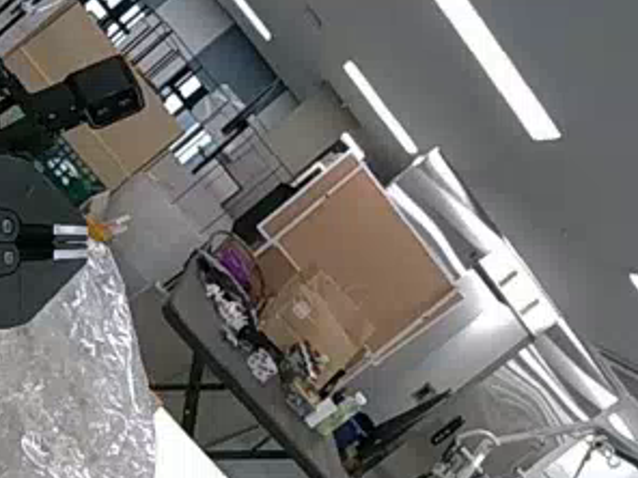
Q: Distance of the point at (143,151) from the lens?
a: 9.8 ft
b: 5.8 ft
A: a: 9.8 ft
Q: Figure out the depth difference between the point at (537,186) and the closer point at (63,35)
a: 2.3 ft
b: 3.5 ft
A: a: 2.3 ft
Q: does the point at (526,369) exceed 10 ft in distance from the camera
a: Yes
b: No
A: a: Yes
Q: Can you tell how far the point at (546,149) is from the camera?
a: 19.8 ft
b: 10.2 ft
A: b: 10.2 ft
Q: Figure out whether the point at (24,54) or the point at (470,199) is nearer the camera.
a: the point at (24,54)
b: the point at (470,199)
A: a: the point at (24,54)
